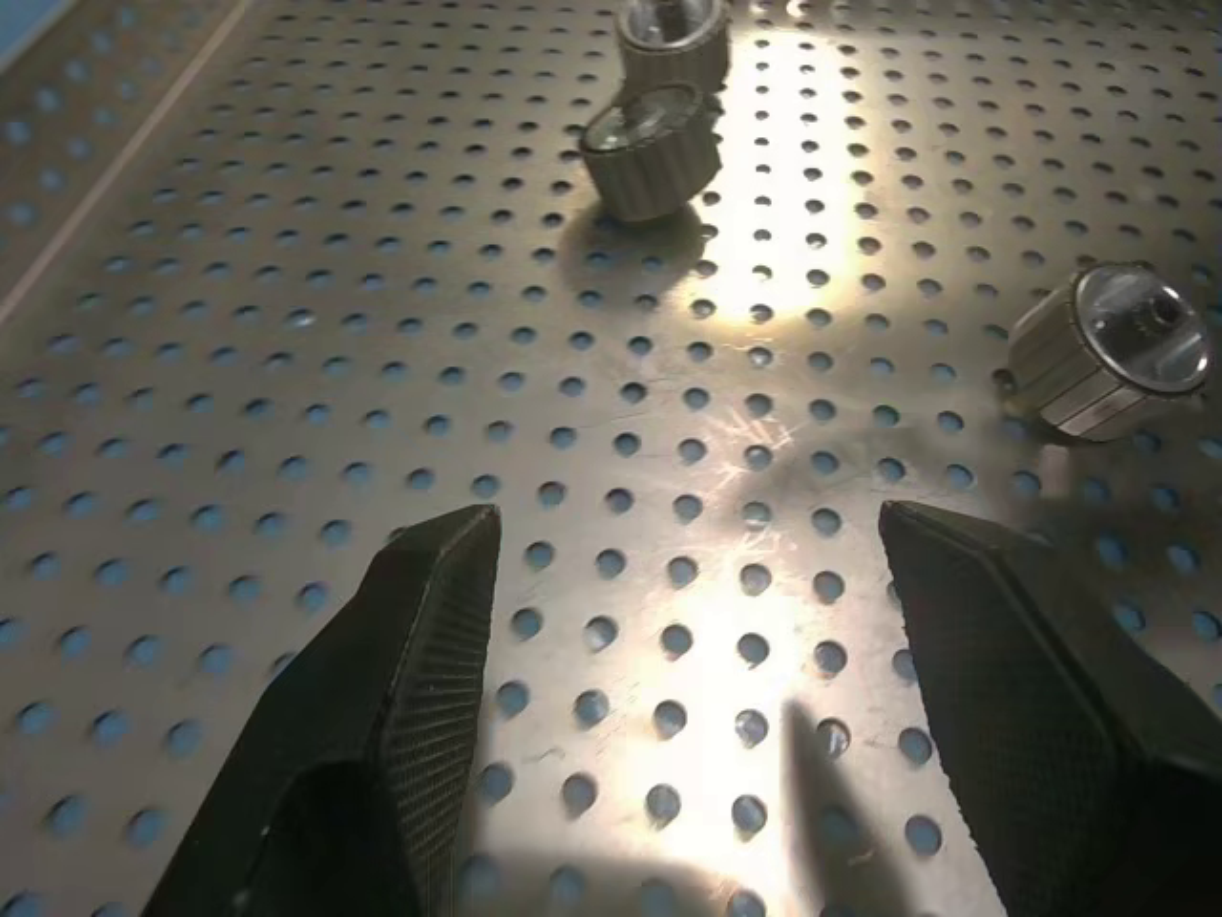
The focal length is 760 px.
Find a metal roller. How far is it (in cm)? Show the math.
Pixel: (1114, 352)
Edge pixels: (1069, 281), (1141, 420)
Size in pixels = √((1141 - 1069)² + (420 - 281)²) = 157 px
Physical size ≈ 3.3 cm
Distance from the camera = focal length · physical size / size in pixels = 760 · 3.3 / 157 = 16.0 cm
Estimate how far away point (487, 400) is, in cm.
17.0
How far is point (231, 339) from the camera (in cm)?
18.1
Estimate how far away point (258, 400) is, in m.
0.169
